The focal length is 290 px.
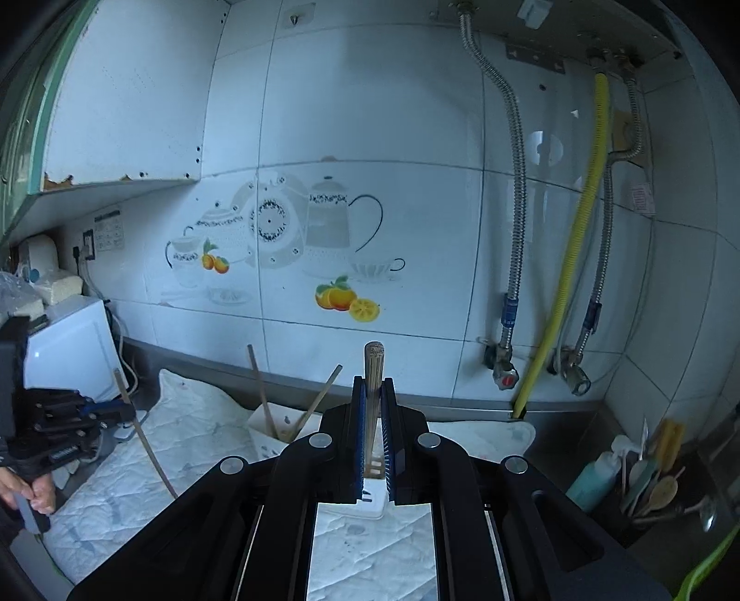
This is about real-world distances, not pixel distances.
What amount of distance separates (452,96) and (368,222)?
0.22 meters

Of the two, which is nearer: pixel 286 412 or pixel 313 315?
pixel 286 412

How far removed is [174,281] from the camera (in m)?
0.47

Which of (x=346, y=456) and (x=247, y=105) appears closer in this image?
(x=346, y=456)

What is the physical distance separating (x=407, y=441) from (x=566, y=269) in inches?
13.19

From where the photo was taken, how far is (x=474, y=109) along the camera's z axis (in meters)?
0.29

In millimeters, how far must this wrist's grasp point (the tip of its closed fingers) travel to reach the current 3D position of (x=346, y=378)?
353

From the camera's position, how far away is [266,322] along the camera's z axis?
461mm

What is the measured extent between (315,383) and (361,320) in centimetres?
14.8

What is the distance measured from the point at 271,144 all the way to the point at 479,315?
0.40 meters

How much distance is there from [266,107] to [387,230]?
27.9 centimetres

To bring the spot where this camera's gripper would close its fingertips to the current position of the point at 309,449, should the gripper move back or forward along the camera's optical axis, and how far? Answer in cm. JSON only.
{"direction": "back", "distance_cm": 5.6}

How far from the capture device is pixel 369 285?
40.9cm

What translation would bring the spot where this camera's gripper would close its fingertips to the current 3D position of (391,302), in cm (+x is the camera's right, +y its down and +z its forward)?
(3.1, -5.4, 28.3)

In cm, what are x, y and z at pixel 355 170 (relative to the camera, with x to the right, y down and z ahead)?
(-1.9, -19.7, 35.5)

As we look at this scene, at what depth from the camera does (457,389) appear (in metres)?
0.45

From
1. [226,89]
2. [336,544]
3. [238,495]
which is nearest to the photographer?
[238,495]

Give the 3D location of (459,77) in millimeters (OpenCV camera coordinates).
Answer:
(127, -331, 279)

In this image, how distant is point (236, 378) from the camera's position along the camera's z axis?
0.49 meters

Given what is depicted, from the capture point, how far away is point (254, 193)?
0.39 m

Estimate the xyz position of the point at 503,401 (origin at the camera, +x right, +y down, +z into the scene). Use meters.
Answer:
(0.232, 0.150, 0.436)

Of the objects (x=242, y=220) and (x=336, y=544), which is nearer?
(x=336, y=544)

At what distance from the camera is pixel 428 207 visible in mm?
357

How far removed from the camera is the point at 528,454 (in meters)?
0.43

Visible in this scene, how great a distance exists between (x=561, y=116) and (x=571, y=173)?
0.09m

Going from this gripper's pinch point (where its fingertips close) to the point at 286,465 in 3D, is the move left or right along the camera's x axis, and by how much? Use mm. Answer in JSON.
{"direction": "left", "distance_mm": 23}

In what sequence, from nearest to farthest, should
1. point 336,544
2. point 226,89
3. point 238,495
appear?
1. point 238,495
2. point 336,544
3. point 226,89
